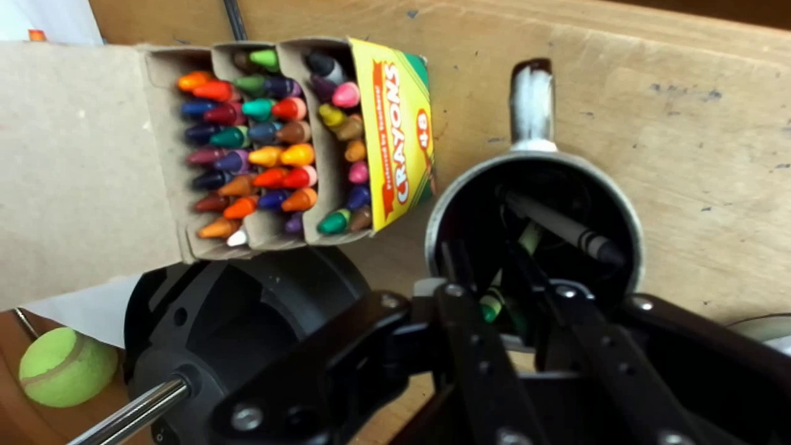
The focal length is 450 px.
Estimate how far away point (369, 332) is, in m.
0.11
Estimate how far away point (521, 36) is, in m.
0.22
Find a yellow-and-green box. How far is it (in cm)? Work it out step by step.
Location: (395, 133)
Endpoints: (386, 46), (406, 212)
Apparent size = √((406 − 386)² + (212 − 46)²) = 167 px
True size ≈ 7.3 cm
Distance = focal length × true size / apparent size = 450 × 7.3 / 167 = 19.7 cm
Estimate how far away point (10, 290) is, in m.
0.13
